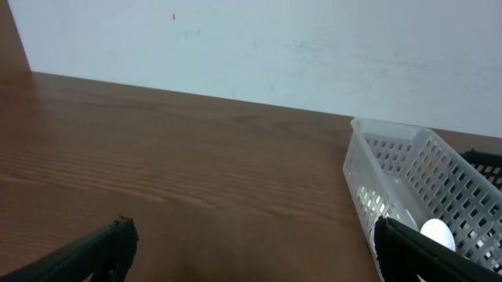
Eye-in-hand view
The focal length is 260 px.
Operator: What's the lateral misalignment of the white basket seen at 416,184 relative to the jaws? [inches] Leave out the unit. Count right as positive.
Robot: 9.9
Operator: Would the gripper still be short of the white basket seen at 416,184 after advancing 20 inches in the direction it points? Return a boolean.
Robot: False
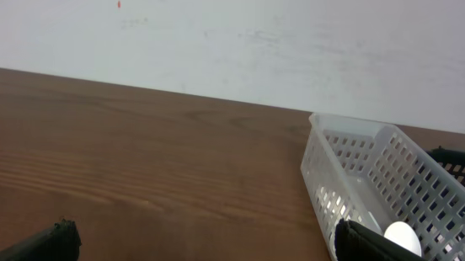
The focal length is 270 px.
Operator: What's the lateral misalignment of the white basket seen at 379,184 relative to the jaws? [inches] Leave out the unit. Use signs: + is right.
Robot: 9.8
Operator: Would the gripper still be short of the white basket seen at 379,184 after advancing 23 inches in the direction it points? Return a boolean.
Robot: False
